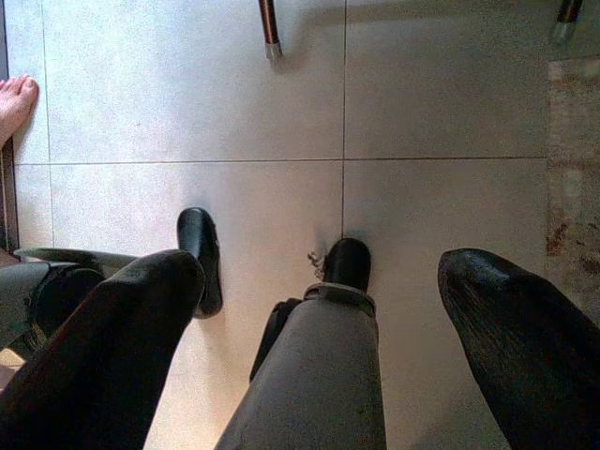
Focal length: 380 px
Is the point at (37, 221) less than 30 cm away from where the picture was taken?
No
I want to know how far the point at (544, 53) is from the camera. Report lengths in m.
Roughly 0.552 m
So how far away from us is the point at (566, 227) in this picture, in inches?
Roughly 22.5 in
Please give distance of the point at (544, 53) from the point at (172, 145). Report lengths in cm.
Roughly 60.5 cm
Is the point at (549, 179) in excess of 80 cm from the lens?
No
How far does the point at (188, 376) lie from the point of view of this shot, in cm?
Roughly 69.4 cm
